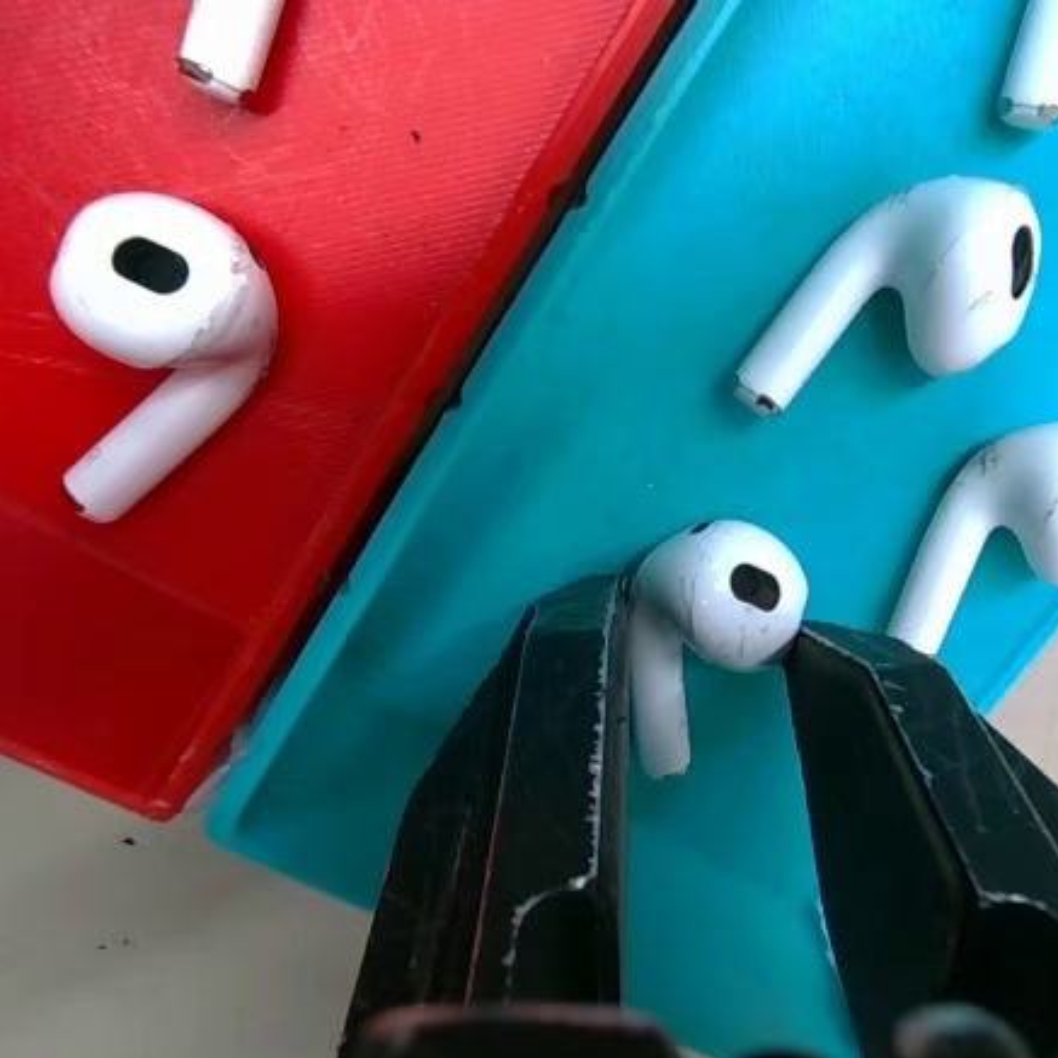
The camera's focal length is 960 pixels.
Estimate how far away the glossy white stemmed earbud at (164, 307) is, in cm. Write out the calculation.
True size ≈ 2.3 cm
Endpoints: (157, 195), (175, 466)
Size in pixels = √((175 - 157)² + (466 - 195)²) = 272 px
Depth = focal length · true size / size in pixels = 960 · 2.3 / 272 = 8.1 cm
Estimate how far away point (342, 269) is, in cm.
8.8
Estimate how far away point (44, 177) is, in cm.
8.3
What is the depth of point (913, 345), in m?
0.09
